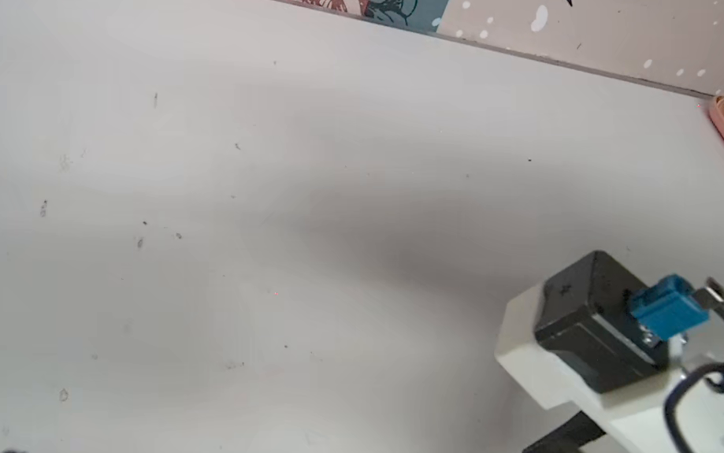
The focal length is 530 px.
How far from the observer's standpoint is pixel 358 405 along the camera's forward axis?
32.9 cm

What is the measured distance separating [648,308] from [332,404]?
19.1 cm

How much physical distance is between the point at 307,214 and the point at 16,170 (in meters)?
0.196

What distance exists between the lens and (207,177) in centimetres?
36.4

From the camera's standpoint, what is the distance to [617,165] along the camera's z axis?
54.7 cm

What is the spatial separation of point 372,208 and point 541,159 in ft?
0.631

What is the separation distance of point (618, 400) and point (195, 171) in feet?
0.914

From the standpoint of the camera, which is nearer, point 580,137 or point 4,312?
point 4,312

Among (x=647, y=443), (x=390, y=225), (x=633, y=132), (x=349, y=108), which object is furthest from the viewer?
(x=633, y=132)

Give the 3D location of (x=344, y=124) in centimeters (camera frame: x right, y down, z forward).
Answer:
(-1.7, -8.1, 44.1)

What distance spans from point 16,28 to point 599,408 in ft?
1.404

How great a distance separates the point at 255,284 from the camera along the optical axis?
0.339 metres

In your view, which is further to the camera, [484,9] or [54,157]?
[484,9]

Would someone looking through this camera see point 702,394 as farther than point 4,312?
No

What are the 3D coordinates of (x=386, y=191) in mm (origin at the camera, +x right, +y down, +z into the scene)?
(16, -28, 422)

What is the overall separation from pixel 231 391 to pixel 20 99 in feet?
0.779

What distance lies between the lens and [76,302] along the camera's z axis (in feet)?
0.948

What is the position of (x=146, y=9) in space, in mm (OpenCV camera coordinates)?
(-187, -176, 422)

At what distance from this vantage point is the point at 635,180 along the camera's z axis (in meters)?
0.545

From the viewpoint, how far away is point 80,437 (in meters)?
0.261

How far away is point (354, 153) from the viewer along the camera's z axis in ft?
1.405

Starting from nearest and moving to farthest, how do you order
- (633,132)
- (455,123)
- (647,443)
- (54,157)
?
(647,443)
(54,157)
(455,123)
(633,132)

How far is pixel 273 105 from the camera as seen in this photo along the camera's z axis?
422 millimetres
